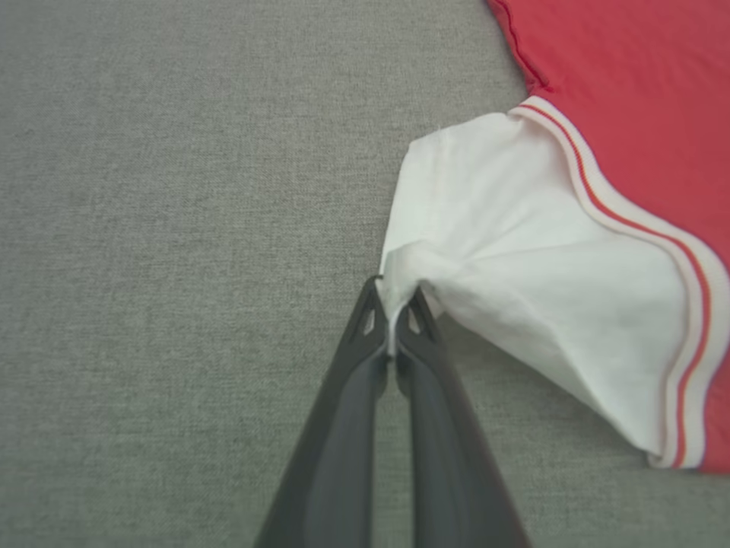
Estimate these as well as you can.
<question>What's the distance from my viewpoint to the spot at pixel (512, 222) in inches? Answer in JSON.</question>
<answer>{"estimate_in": 5.3}</answer>
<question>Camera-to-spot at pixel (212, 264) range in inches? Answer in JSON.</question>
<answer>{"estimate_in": 5.3}</answer>
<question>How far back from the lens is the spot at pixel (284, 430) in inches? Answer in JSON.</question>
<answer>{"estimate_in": 4.6}</answer>
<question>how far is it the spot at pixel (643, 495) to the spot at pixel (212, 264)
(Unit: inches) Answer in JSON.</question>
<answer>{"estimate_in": 6.3}</answer>
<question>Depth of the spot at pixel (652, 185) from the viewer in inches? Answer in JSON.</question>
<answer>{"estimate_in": 5.7}</answer>
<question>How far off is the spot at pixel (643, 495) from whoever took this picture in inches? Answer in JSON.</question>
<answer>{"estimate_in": 4.3}</answer>
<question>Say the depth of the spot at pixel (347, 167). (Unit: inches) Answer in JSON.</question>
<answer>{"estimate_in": 6.0}</answer>
